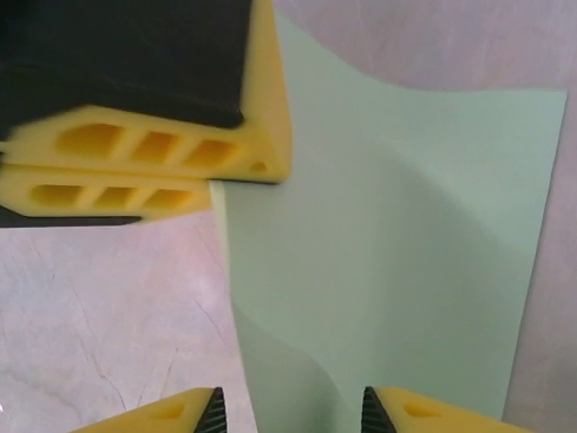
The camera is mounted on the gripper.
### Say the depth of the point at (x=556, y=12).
132 mm

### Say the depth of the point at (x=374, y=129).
151 mm

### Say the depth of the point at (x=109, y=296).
195 mm

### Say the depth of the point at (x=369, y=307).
131 mm

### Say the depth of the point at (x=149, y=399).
166 mm

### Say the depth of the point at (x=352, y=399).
122 mm

